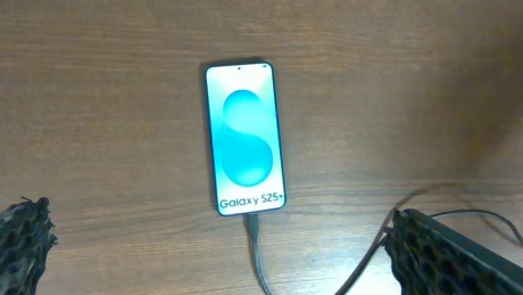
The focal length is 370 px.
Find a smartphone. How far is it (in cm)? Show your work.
Location: (249, 179)
Endpoints: (237, 64), (252, 211)
Apparent span = sqrt((252 - 237)**2 + (211 - 64)**2) = 148 px
Physical span ~ 15.7 cm
Depth = focal length * physical span / apparent span = 370 * 15.7 / 148 = 39.2 cm
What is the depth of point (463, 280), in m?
0.069
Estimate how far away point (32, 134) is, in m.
0.363
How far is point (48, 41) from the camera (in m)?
0.373
